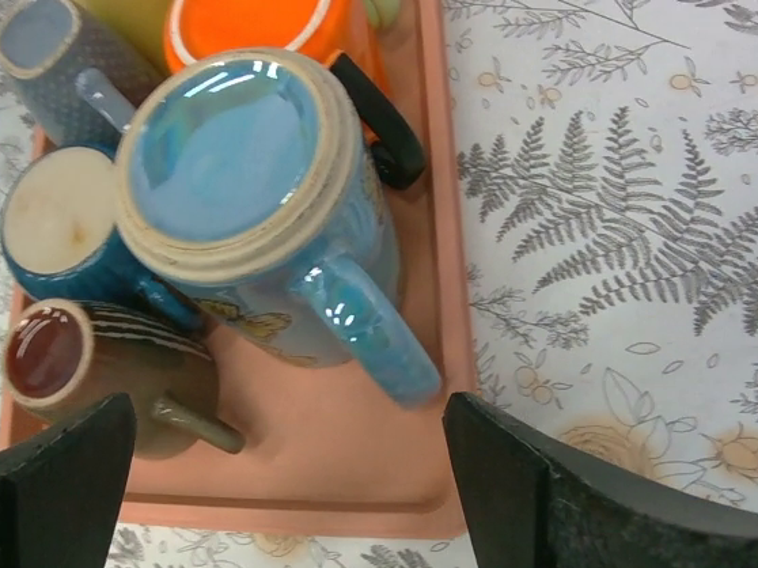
Suppose someone rolled the blue mug at (68,257) directly at the handle at (348,302). Would it head toward the left or right of the photo?
right
Looking at a see-through print of this image from the printed side, is the handle at (348,302) to the left or right of the brown cup at (88,349)?
right
Which side, right or left, should the arm veer to deliberately nudge the blue mug at (68,257)?
left
